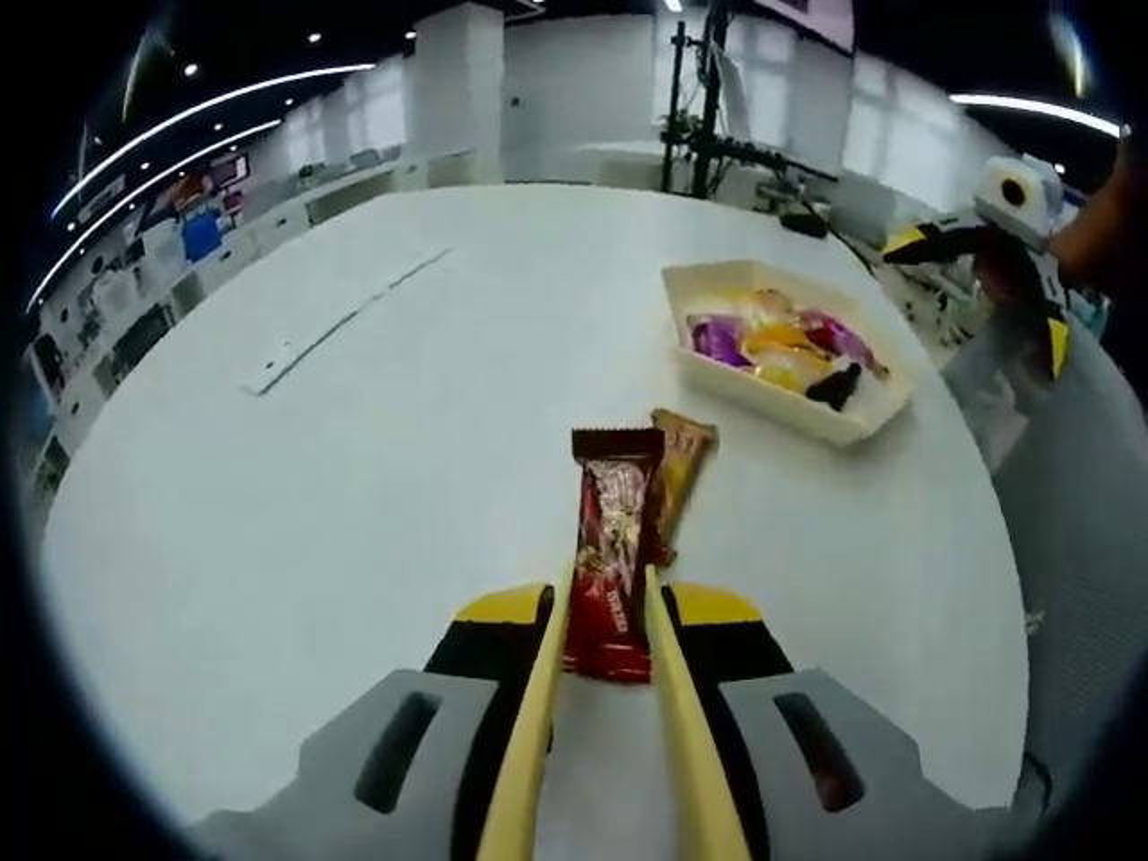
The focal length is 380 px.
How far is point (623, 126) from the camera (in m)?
3.296
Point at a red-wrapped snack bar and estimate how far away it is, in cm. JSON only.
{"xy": [607, 646], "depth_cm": 11.1}
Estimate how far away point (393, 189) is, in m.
2.050
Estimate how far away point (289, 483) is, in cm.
16.3
